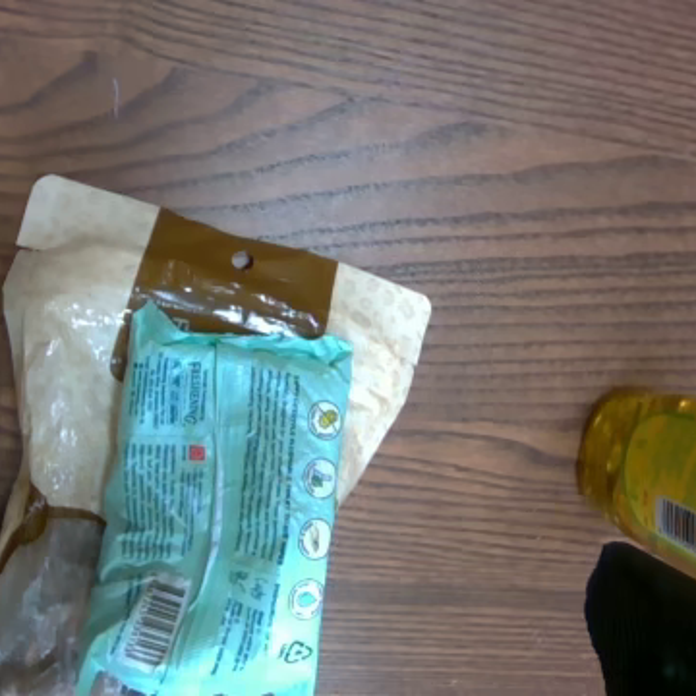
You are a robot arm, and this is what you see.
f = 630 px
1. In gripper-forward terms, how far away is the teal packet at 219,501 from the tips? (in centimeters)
~8.8 centimeters
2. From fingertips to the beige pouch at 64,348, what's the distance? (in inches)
~5.4 inches
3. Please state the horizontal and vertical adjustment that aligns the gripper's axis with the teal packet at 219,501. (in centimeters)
left 1.8 centimeters, down 6.0 centimeters
